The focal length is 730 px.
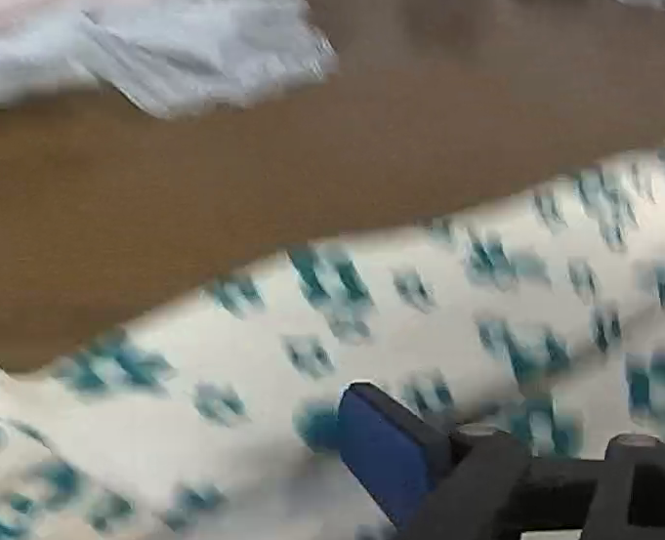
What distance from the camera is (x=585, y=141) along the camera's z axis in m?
0.399

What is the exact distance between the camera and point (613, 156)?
0.385 meters

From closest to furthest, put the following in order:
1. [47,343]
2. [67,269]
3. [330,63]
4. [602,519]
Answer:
[602,519] < [47,343] < [67,269] < [330,63]

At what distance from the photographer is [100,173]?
0.991ft

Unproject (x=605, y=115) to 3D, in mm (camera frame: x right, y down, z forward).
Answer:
(179, -93, 439)

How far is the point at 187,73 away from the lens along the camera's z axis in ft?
1.258

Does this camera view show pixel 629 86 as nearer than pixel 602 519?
No

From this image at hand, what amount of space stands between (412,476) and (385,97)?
0.327 m

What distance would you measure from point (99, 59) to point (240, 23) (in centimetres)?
11.0

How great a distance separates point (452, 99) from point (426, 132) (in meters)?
0.055

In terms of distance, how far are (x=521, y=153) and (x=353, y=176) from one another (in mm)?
102

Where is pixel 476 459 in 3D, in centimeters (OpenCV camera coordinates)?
(2.0, 2.6, 9.7)

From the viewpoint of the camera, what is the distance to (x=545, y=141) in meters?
0.390

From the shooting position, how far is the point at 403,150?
13.99 inches

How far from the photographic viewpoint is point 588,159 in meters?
0.378

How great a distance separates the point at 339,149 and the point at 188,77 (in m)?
0.099

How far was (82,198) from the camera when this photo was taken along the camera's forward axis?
0.932 ft

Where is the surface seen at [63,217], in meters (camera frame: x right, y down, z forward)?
(-0.104, -0.020, 0.271)

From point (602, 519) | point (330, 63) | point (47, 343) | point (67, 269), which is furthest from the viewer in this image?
point (330, 63)

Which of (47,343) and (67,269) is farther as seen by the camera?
(67,269)

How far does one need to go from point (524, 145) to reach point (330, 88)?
0.377 feet

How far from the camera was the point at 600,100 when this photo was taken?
1.502 ft

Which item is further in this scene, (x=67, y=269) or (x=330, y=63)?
(x=330, y=63)
